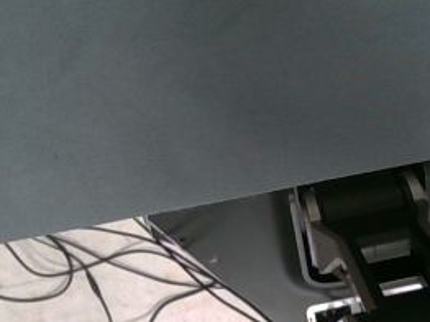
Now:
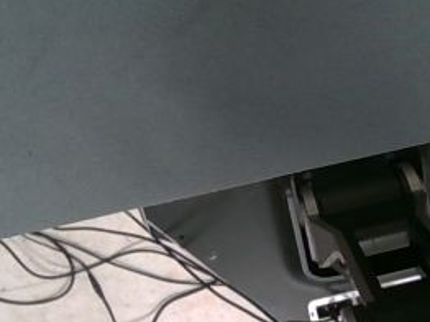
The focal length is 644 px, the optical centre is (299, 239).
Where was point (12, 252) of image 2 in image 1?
[11, 249]
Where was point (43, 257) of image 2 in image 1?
[42, 254]
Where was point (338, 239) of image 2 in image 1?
[340, 245]
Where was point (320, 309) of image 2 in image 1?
[319, 315]
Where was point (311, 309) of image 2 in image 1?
[309, 315]
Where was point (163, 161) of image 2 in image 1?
[186, 167]
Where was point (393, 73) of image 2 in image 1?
[416, 87]
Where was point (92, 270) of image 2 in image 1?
[91, 269]
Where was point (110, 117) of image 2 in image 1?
[136, 122]
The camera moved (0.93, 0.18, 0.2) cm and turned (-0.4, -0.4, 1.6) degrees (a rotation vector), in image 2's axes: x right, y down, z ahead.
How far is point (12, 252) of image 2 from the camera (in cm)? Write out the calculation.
Match in image 1: (11, 249)
Lens distortion: small
With the camera's turn undone = (11, 249) rotated by (0.4, 0.4, -1.6) degrees = (17, 252)
Disparity in x = 17 − 12 = 5 px, too small to triangulate
Depth by eye ≈ 129.3 cm
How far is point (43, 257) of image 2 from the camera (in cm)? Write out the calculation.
Match in image 1: (42, 254)
Lens distortion: small
With the camera's turn undone = (42, 254) rotated by (0.4, 0.4, -1.6) degrees = (48, 257)
Disparity in x = 48 − 43 = 5 px, too small to triangulate
Depth by eye ≈ 130.9 cm
